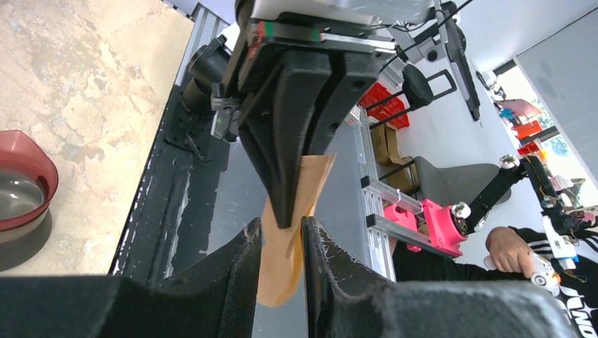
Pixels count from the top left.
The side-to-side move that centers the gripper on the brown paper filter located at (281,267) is 8 millimetres to the left.
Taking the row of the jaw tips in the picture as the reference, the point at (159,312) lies below it.
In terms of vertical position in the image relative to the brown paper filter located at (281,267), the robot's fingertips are further up.
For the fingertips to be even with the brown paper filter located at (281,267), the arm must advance 10 millimetres.
